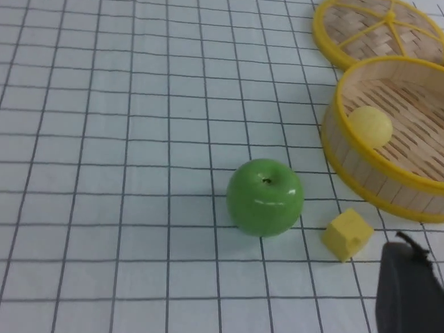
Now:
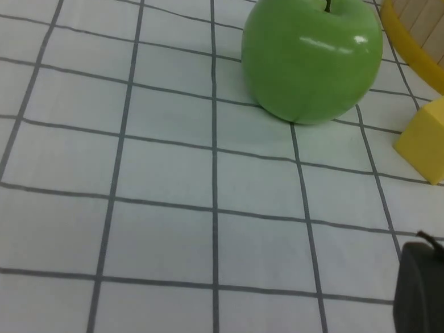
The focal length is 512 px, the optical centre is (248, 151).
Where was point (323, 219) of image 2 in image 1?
[277, 295]
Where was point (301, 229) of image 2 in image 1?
[264, 302]
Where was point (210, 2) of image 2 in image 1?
[208, 153]
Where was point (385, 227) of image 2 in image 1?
[311, 294]
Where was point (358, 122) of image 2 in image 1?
[300, 226]
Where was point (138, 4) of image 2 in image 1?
[167, 166]
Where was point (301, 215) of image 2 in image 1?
[264, 294]
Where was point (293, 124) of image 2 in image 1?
[261, 237]
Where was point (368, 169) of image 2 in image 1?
[304, 258]
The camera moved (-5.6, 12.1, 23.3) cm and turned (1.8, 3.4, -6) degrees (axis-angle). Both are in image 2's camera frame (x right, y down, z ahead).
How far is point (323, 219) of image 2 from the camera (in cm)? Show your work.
In image 1: (277, 295)
Lens distortion: small
Without the rotation = (277, 295) rotated by (-1.8, -3.4, 6) degrees = (231, 313)
Parallax in y = 313 - 219 = 94 px
Pixels from centre = 313 - 151 = 162 px
Depth = (focal length × move down - pixels from centre × move ahead) / parallax = (512 × 12.1 - 162 × 23.3) / 94 = (6195.2 - 3774.6) / 94 = 2420.6 / 94 = 25.8 cm
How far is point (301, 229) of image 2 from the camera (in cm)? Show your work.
In image 1: (264, 302)
Lens distortion: small
Without the rotation = (264, 302) rotated by (-1.8, -3.4, 6) degrees = (217, 319)
Parallax in y = 319 - 229 = 90 px
Pixels from centre = 319 - 151 = 168 px
Depth = (focal length × move down - pixels from centre × move ahead) / parallax = (512 × 12.1 - 168 × 23.3) / 90 = (6195.2 - 3914.4) / 90 = 2280.8 / 90 = 25.3 cm
